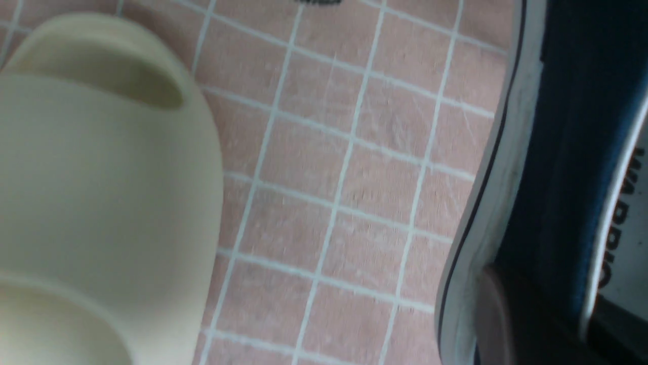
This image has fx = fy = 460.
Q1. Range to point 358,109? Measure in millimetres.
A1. 284 mm

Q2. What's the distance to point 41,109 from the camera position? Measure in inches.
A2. 8.1 in

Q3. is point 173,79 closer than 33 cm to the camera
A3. yep

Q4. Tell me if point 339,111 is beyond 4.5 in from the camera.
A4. yep

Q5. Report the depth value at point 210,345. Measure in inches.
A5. 10.0 in

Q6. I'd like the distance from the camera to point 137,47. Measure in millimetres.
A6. 253 mm

